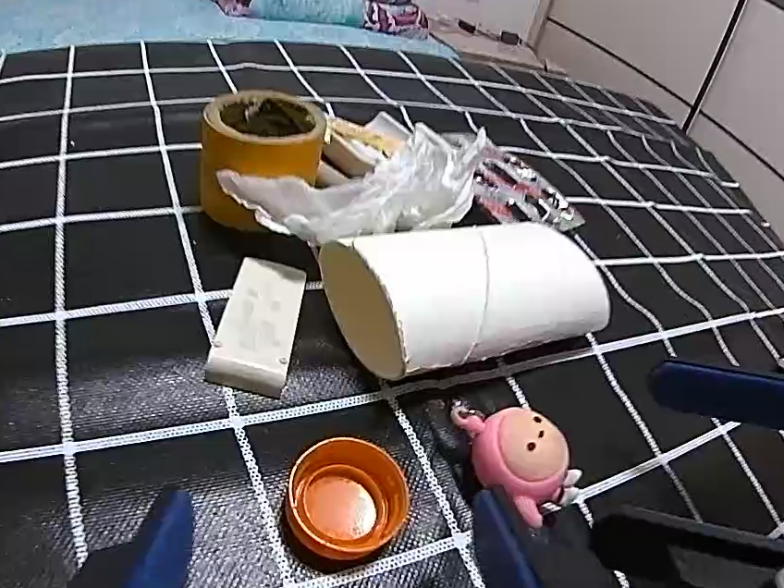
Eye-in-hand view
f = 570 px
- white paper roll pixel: (458, 301)
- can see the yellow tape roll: Y.
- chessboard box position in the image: Not in frame.
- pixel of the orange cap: (347, 497)
